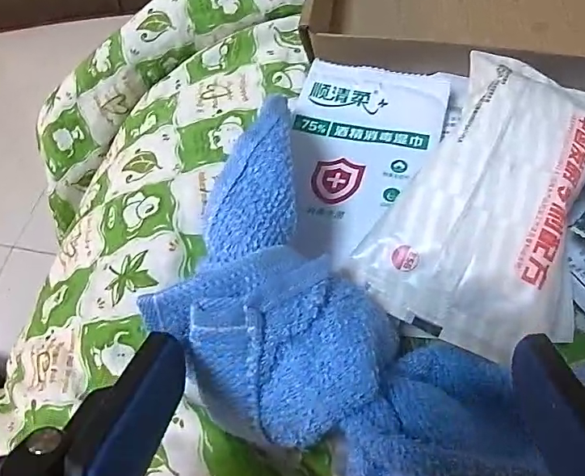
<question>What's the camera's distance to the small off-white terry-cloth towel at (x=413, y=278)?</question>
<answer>No small off-white terry-cloth towel in view.</answer>
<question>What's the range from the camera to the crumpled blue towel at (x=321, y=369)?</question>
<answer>Approx. 123 millimeters.</answer>
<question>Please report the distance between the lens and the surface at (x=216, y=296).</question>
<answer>Approx. 120 millimeters.</answer>
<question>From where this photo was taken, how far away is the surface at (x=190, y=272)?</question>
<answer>Approx. 198 millimeters.</answer>
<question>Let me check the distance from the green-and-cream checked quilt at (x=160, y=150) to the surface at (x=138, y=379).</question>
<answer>Approx. 176 millimeters.</answer>
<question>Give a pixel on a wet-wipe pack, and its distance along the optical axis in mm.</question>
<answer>(x=360, y=150), 203 millimeters</answer>
